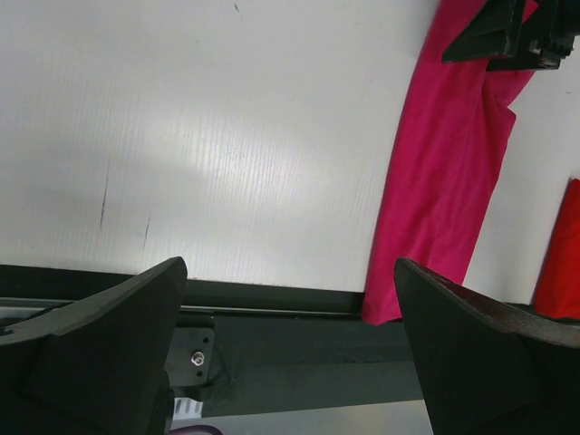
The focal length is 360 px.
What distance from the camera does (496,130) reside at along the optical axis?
473mm

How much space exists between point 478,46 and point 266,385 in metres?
0.441

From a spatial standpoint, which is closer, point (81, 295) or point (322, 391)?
point (81, 295)

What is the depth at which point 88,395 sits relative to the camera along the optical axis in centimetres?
8.0

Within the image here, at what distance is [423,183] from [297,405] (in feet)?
1.069

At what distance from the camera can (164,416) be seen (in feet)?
0.913

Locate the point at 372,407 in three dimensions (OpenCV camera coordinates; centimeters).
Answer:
(11.7, 26.8, 51.4)

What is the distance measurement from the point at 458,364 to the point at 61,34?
353 mm

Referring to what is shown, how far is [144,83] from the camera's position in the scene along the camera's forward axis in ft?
1.025

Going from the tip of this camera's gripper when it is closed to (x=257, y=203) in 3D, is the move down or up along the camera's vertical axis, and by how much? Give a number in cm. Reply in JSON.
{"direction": "up", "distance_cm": 3.8}

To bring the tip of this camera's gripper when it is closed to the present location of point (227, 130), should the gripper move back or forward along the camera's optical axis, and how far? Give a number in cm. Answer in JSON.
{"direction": "forward", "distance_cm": 19.9}

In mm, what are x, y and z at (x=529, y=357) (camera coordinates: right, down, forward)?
(43, 25, 64)

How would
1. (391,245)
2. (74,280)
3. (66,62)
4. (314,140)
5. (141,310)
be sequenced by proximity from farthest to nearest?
(391,245) → (314,140) → (74,280) → (66,62) → (141,310)

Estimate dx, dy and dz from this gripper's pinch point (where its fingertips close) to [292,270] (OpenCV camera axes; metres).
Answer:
(0.001, 0.038, 0.265)

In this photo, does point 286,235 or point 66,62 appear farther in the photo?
point 286,235

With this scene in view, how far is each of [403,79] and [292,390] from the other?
0.402 m

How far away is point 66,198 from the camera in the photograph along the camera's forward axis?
1.015 ft

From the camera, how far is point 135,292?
0.104 metres

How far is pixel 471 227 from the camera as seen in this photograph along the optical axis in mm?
504

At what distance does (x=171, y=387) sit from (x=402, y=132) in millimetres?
389

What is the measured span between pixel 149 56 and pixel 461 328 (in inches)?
12.84

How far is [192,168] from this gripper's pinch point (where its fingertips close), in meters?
0.228

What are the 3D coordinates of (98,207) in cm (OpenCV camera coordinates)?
(-17.7, -1.4, 32.1)

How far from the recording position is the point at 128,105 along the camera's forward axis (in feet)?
1.022

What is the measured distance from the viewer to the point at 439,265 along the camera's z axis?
1.619 ft

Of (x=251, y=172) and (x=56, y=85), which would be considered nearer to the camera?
(x=56, y=85)

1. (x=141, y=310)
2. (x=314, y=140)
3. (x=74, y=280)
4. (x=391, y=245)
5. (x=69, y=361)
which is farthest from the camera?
(x=391, y=245)
